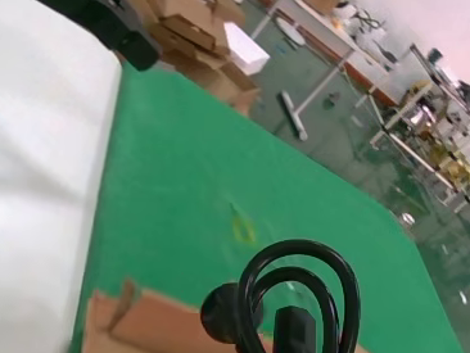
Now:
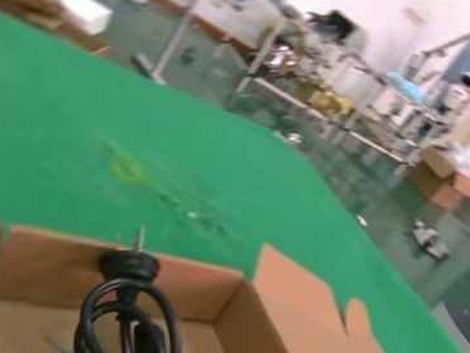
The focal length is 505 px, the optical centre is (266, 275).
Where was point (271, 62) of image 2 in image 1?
[410, 119]
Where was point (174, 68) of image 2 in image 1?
[314, 111]
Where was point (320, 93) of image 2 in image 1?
[451, 160]
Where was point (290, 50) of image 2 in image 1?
[432, 112]
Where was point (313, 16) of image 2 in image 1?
[462, 85]
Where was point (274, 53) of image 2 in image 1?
[415, 111]
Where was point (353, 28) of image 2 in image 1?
out of view
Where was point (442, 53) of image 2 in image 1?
out of view
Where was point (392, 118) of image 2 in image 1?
out of view
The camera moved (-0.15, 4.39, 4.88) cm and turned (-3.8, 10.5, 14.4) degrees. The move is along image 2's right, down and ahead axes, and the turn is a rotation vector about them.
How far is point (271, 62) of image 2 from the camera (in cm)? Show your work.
In image 1: (410, 119)
Lens distortion: small
Without the rotation = (410, 119) rotated by (3.8, -10.5, -14.4) degrees = (270, 67)
Parallax in y = 67 − 62 = 5 px, too small to triangulate
Depth by eye ≈ 458.1 cm
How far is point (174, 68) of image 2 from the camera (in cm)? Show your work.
In image 1: (314, 111)
Lens distortion: small
Without the rotation = (314, 111) rotated by (3.8, -10.5, -14.4) degrees = (174, 77)
Parallax in y = 77 − 68 = 9 px, too small to triangulate
Depth by eye ≈ 374.9 cm
